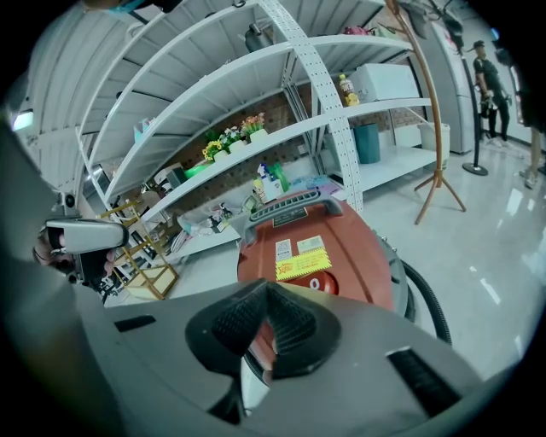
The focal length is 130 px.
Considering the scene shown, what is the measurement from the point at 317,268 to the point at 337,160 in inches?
40.68

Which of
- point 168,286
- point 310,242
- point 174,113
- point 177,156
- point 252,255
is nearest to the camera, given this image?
point 310,242

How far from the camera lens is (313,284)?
0.112 metres

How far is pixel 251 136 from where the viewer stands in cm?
76.7

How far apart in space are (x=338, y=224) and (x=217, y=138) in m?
1.093

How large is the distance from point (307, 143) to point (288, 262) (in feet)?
3.957

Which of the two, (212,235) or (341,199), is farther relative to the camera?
(212,235)

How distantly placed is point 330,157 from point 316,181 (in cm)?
56.5

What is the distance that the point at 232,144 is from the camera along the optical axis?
0.782 metres

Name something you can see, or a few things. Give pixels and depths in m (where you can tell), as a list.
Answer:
- yellow label (301,268): 0.136 m
- power switch (317,287)

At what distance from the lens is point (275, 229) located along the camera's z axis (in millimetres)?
207

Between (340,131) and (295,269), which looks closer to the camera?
(295,269)

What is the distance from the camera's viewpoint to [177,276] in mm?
982

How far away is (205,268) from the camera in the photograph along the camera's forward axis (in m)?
0.953

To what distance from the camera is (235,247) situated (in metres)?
1.022

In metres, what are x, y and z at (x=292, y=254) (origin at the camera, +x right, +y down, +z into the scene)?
(0.027, 0.045, 0.157)

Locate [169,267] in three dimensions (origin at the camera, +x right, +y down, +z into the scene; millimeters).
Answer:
(-910, 438, 945)

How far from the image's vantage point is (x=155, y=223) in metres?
1.408
